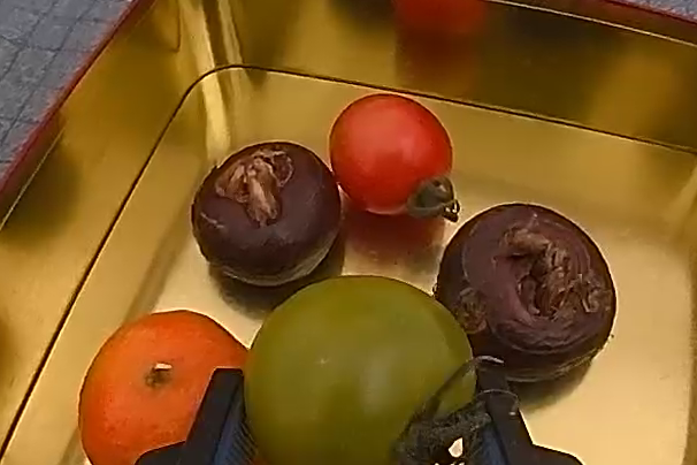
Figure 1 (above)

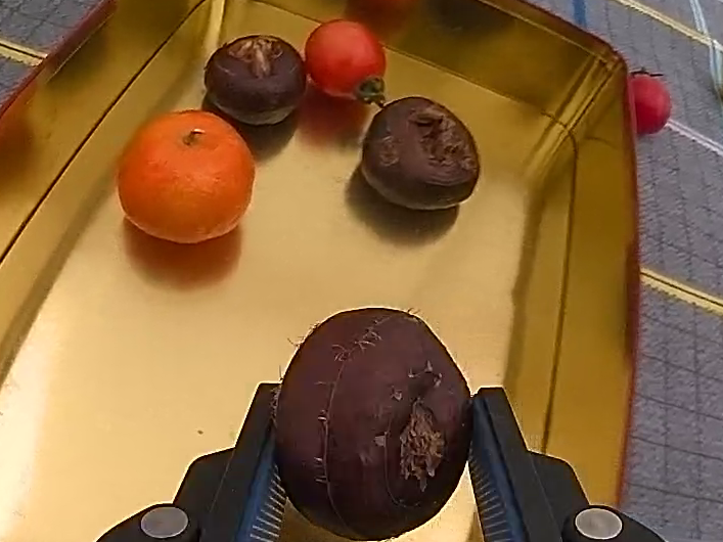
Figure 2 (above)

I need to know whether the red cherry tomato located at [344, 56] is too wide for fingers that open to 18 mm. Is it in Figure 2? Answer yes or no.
Yes

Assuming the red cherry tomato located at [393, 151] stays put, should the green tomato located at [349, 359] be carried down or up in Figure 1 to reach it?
up

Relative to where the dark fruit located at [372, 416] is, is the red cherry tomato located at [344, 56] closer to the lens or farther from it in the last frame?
farther

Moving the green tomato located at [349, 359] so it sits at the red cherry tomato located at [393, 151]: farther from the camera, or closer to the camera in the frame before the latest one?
farther

